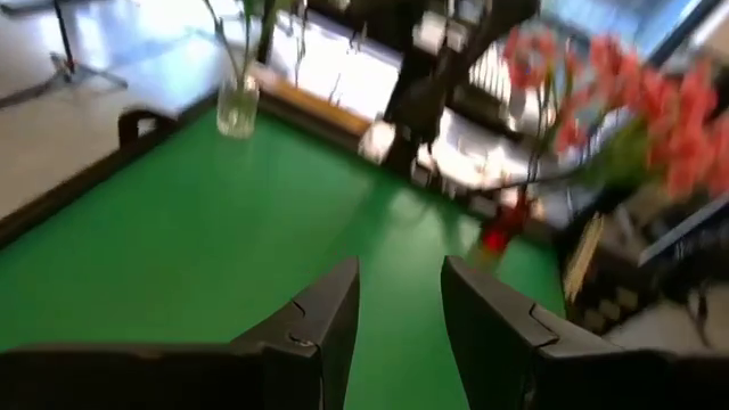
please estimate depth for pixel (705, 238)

About 27.1 inches.

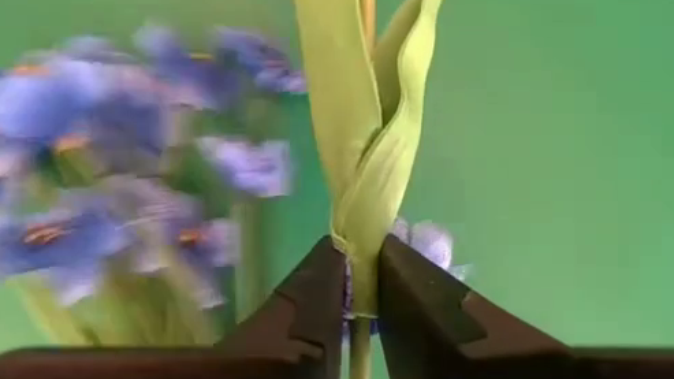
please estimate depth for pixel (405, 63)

About 4.6 inches.

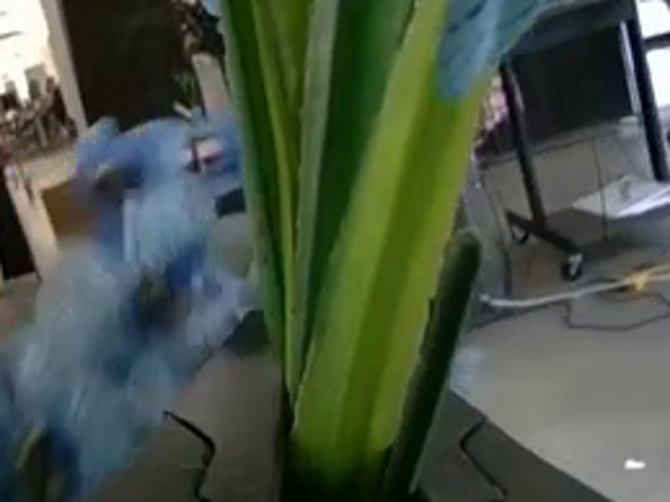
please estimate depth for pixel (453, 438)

About 2.8 inches.

